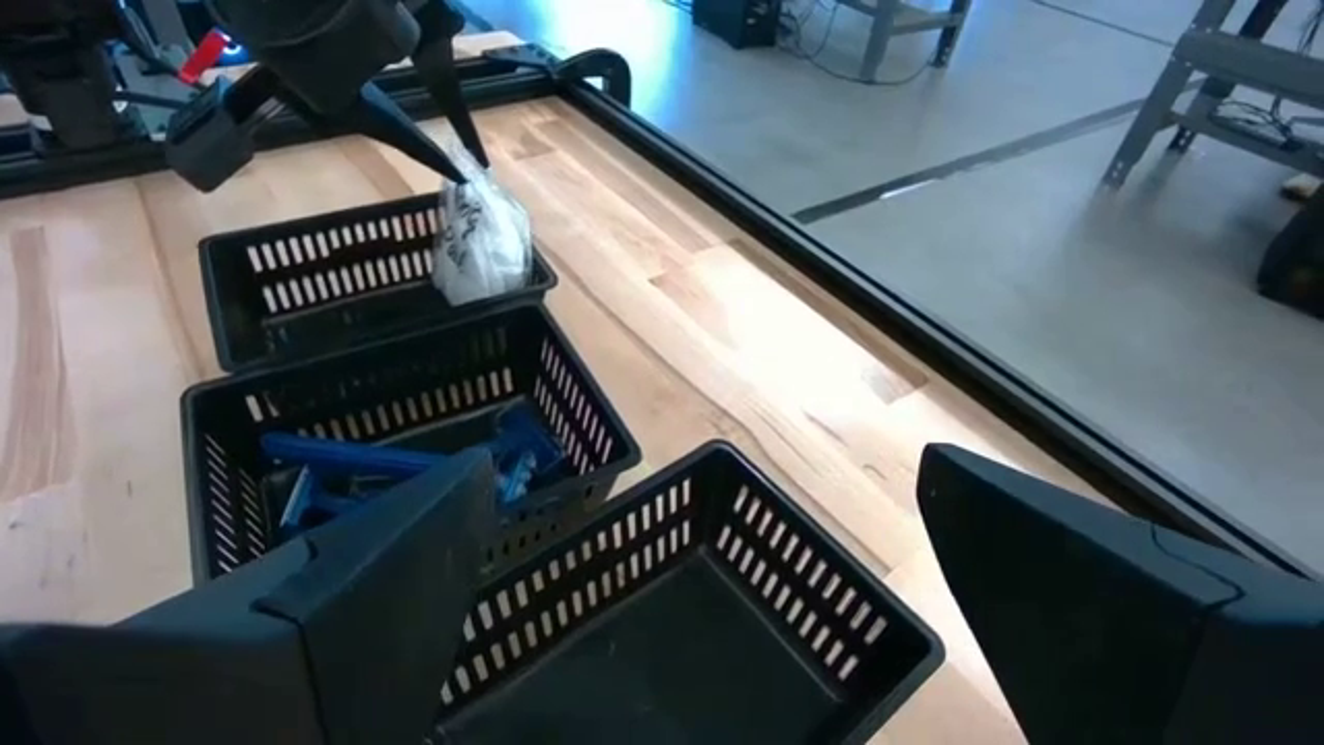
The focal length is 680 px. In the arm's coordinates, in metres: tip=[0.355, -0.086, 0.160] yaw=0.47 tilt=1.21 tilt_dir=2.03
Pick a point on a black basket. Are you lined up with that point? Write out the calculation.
Black basket: at (315, 280)
Spot straight below the gripper: below the picture
Offset right in the picture ≈ -0.203 m
Offset up in the picture ≈ 0.247 m
Picture right, in the arm's axes = (cos(yaw), sin(yaw)) = (cos(0.47), sin(0.47)) = (0.892, 0.453)
Picture up, in the arm's axes = (-sin(yaw), cos(yaw)) = (-0.453, 0.892)
Move = offset right * picture right + offset up * picture up = -0.203 * (0.892, 0.453) + 0.247 * (-0.453, 0.892) = (-0.293, 0.128) m
Goal = tip + move = (0.355, -0.086) + (-0.293, 0.128) = (0.062, 0.042) m
Length of the move = sqrt((-0.293)^2 + 0.128^2) = 0.320 m
Lined up (within 0.02 m)? 0.320 >= 0.02, so no
